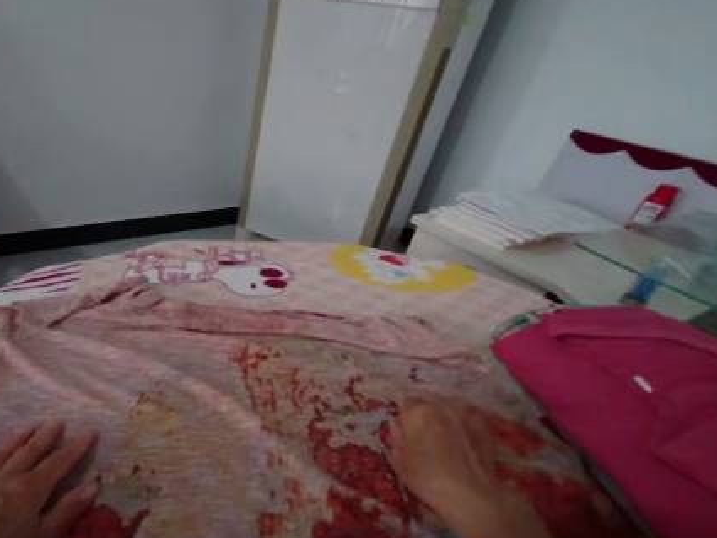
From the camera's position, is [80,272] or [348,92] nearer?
[80,272]

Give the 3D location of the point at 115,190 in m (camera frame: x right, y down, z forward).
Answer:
(-0.805, -0.344, 1.648)

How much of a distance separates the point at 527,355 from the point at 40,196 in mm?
1688

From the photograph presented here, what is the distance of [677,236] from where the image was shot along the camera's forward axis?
136.7 centimetres

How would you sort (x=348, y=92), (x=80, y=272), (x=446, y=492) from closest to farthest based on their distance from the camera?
(x=446, y=492)
(x=80, y=272)
(x=348, y=92)

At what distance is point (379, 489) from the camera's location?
1.440 ft

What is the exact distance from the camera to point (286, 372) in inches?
21.47

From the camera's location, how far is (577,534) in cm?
44.5

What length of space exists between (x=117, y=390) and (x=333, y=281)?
36.8 cm

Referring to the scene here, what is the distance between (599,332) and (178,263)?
0.519 metres

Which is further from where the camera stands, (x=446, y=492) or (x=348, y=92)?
(x=348, y=92)

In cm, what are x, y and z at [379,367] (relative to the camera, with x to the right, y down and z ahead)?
(1.9, 13.9, 58.4)

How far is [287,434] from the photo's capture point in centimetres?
47.3

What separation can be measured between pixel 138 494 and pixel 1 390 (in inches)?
7.26

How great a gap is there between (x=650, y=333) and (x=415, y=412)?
27.6cm

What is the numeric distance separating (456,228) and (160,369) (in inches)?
33.59

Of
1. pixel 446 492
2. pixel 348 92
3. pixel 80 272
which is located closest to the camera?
pixel 446 492

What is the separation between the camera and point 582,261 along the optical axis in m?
1.191

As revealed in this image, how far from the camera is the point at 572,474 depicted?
0.500 metres

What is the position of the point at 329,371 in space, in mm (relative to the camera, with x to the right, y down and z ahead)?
(-33, 141, 561)

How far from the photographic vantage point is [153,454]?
0.419m

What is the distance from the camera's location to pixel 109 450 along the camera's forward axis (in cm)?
40.9
